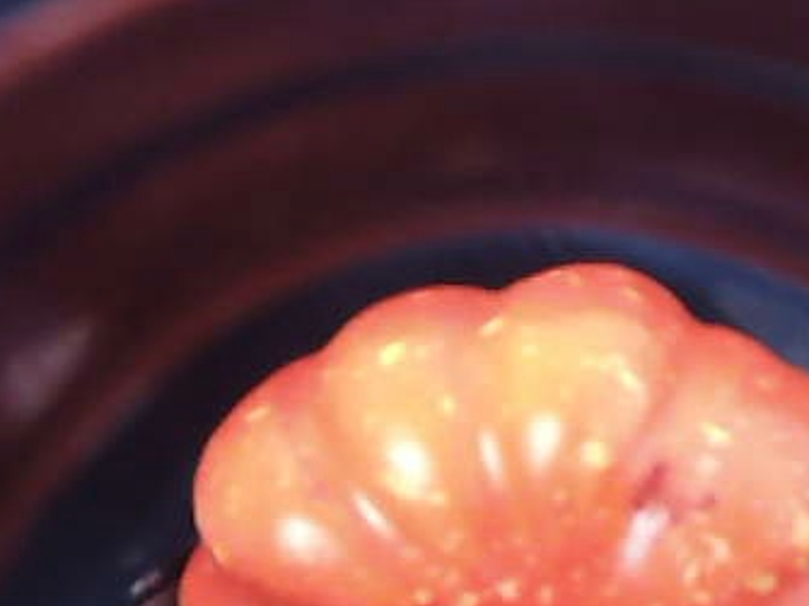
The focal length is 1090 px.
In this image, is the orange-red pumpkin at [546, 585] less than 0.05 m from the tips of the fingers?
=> yes
